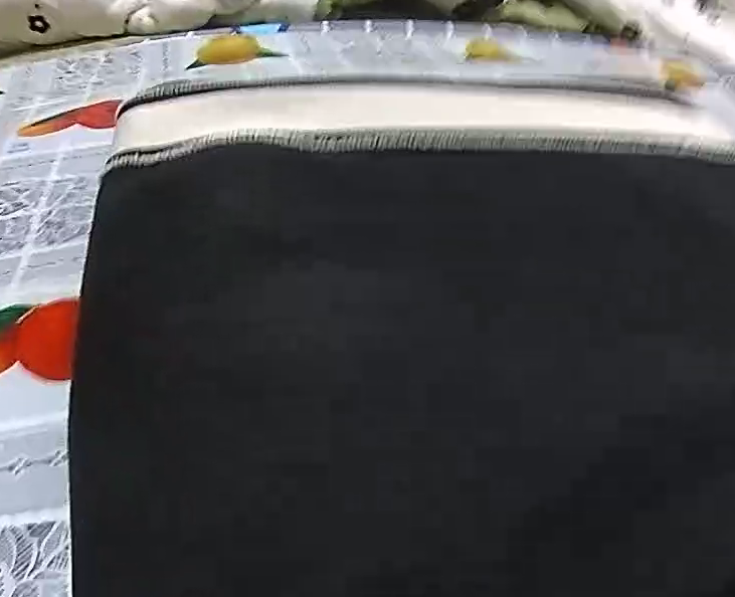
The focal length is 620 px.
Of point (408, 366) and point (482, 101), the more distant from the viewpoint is point (482, 101).
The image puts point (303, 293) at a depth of 18.6 centimeters.
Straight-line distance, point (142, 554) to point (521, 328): 12.4 centimeters.
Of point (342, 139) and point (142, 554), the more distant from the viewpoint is point (342, 139).
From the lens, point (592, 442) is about 15.5 centimeters away.
